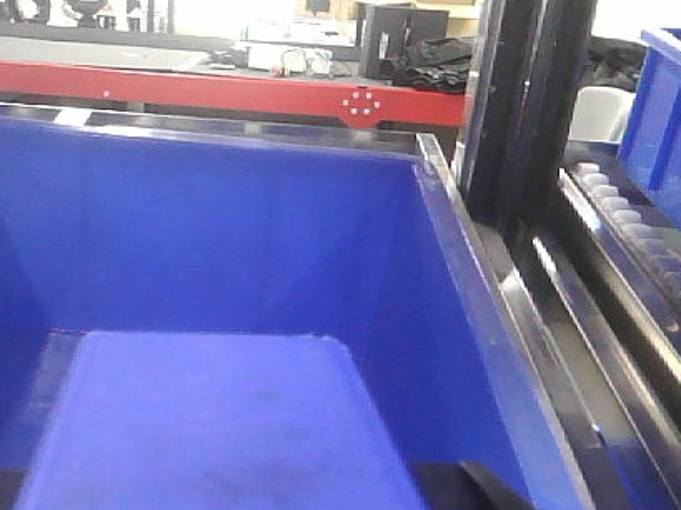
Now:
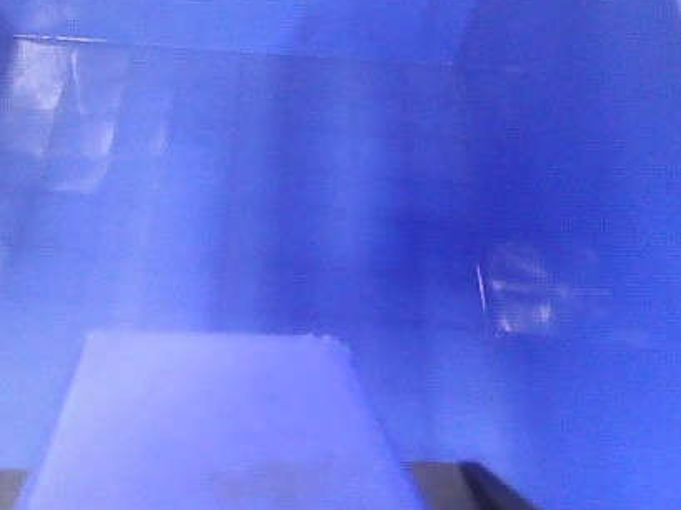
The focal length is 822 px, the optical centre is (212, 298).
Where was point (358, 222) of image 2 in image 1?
hidden
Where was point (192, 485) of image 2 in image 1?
moved
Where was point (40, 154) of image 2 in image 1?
hidden
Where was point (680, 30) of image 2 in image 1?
[462, 300]
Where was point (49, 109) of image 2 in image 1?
hidden
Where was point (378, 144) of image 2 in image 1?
hidden
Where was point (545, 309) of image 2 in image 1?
hidden
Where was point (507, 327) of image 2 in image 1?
out of view
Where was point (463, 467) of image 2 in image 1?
on the gripper
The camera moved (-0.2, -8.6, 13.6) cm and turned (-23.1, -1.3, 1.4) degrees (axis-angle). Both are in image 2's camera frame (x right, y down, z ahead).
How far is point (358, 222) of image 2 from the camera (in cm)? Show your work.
Match in image 1: hidden, so can't triangulate
Depth by eye ≈ 40.3 cm
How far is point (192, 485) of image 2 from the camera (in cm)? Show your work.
Match in image 1: it moved, so can't triangulate
Depth by eye ≈ 8.1 cm
